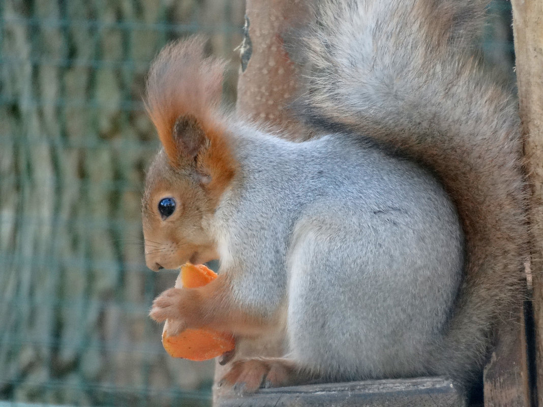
[INFO] the orange pumpkin slice end-to-end length: 2.0 inches.
[INFO] the orange pumpkin slice width across: 1.4 inches.
